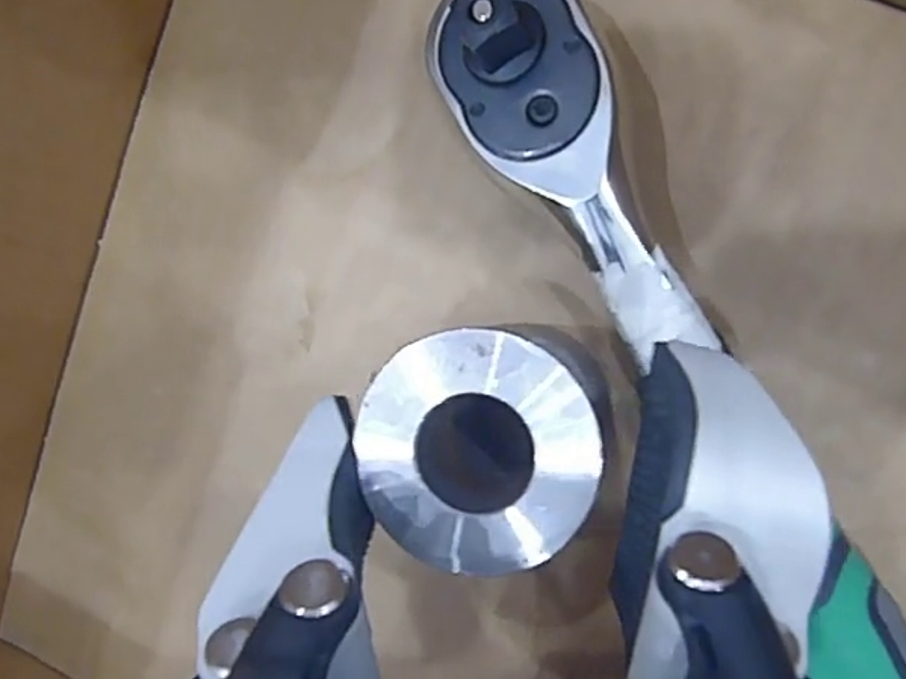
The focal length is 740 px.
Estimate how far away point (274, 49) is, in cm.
15.8
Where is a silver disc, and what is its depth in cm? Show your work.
Pixel: (481, 428)
Endpoints: (354, 452), (605, 452)
Size in pixels = 605 - 354 = 251 px
Real size ≈ 3.7 cm
Distance from the camera = focal length · real size / size in pixels = 740 · 3.7 / 251 = 10.9 cm
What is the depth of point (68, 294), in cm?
17.4
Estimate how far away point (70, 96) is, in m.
0.153
